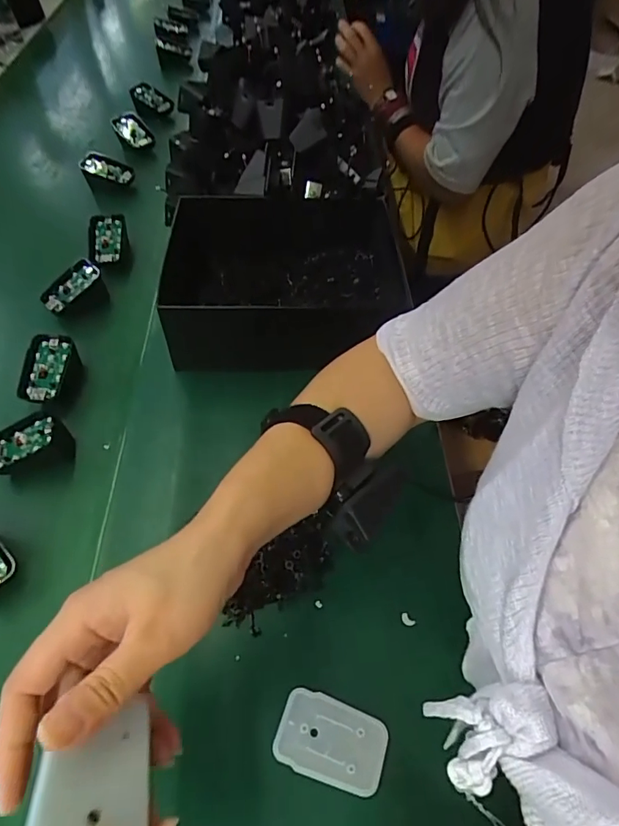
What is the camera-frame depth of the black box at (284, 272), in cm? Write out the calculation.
Opposite edges: (157, 294), (411, 296)
True size parallel to the image plane: about 28.4 cm
Size in pixels = sqrt((411 - 157)^2 + (296 - 294)^2) = 254 px
Focal length: about 490 px
Depth = focal length * true size / size in pixels = 490 * 28.4 / 254 = 54.8 cm
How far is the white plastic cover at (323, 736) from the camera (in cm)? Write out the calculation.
Opposite edges: (279, 721), (384, 761)
True size parallel to the image plane: about 7.4 cm
Size in pixels = sqrt((384 - 279)^2 + (761 - 721)^2) = 112 px
Depth = focal length * true size / size in pixels = 490 * 7.4 / 112 = 32.4 cm
